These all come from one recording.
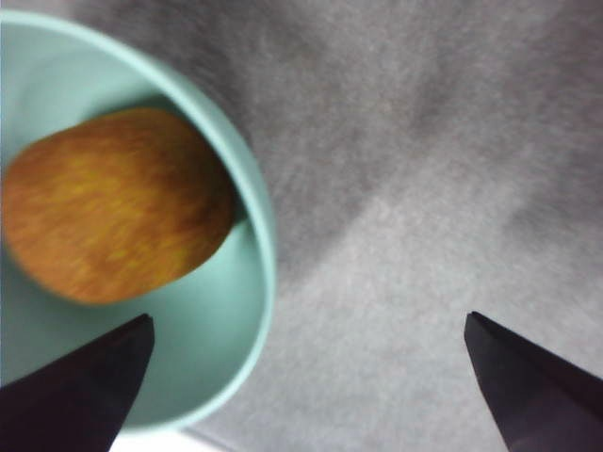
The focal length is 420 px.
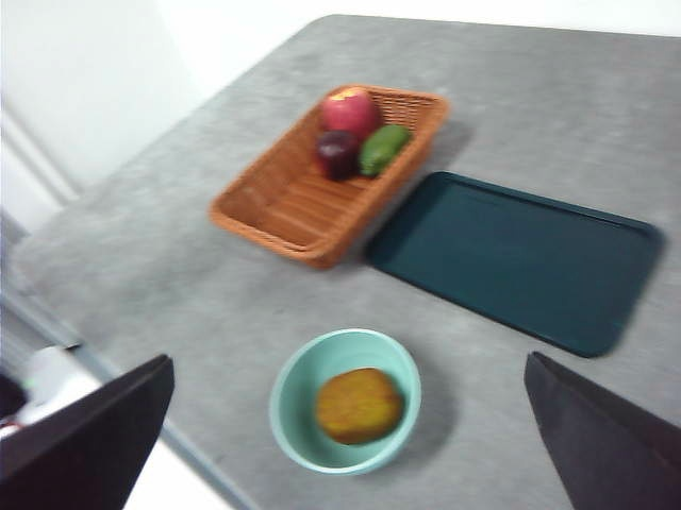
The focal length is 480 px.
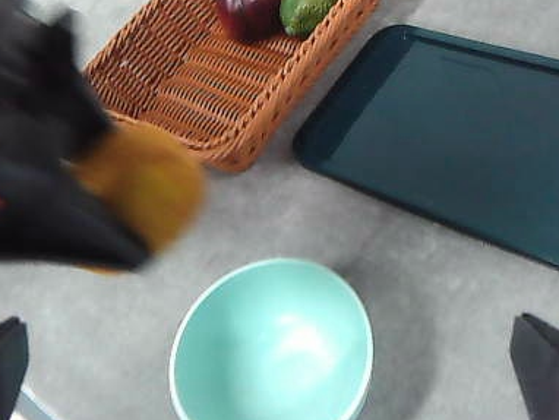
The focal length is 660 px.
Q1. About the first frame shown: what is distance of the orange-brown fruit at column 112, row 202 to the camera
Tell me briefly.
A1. It's about 11.9 cm away.

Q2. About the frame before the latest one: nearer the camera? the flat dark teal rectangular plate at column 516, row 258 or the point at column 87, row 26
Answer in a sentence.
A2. That's the flat dark teal rectangular plate at column 516, row 258.

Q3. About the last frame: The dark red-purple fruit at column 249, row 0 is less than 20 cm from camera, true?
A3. no

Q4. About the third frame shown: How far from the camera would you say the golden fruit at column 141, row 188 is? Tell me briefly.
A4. About 28.5 cm.

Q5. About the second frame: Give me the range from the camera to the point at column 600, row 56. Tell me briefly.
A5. Maybe 67.5 cm.

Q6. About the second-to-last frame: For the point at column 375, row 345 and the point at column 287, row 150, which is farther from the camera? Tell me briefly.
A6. Farther: the point at column 287, row 150

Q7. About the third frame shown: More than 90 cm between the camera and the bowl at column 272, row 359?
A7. no

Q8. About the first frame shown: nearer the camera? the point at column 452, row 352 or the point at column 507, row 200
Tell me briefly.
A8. Closer: the point at column 507, row 200

